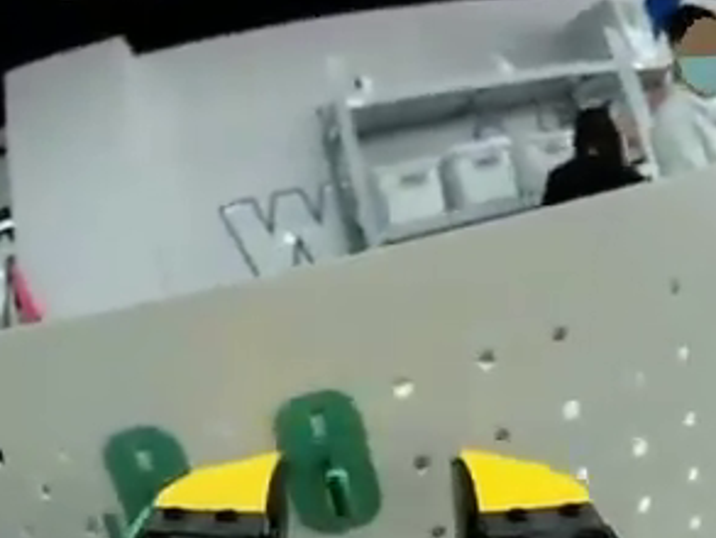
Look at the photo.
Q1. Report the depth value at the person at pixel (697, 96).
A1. 1318 mm

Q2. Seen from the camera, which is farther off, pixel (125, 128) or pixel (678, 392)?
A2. Pixel (125, 128)

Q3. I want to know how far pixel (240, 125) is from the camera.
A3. 2577 mm

